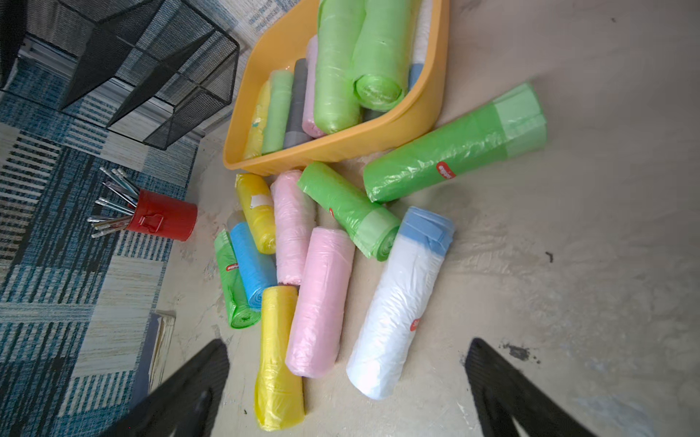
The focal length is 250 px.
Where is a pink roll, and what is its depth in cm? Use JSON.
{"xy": [317, 323], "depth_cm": 24.4}
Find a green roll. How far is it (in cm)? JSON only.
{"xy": [501, 131], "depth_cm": 18.6}
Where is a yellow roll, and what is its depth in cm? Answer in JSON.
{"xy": [278, 386], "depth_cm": 26.0}
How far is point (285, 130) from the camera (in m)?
0.375
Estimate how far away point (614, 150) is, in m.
0.177
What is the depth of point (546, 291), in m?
0.178
